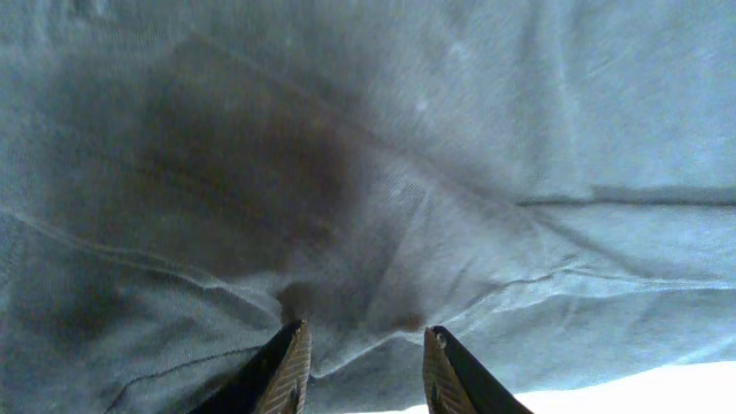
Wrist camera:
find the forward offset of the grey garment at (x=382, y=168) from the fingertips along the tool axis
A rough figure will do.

42 millimetres

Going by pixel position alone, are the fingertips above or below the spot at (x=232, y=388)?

above

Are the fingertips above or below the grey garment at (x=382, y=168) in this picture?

below

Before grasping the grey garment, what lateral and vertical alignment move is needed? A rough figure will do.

5 millimetres to the right; 31 millimetres up

